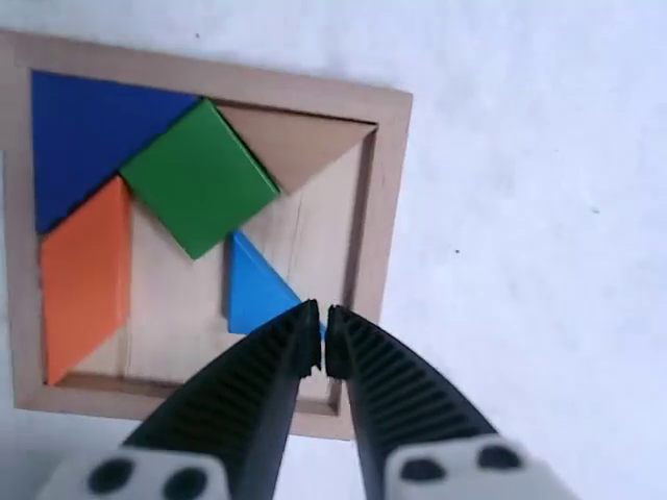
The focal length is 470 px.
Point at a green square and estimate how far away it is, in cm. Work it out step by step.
Location: (199, 177)
Endpoints: (162, 134), (235, 228)
Span in pixels = √((235 - 162)² + (228 - 134)²) = 119 px
True span ≈ 3.5 cm
Distance = focal length × true span / span in pixels = 470 × 3.5 / 119 = 13.8 cm
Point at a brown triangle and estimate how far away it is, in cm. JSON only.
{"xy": [297, 146], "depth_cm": 14.5}
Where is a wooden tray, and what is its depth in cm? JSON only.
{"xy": [391, 208], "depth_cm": 15.1}
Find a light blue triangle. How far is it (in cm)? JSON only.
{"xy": [255, 286], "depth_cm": 15.9}
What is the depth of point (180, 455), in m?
0.075
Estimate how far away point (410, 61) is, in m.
0.147
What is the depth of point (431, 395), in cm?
9.3
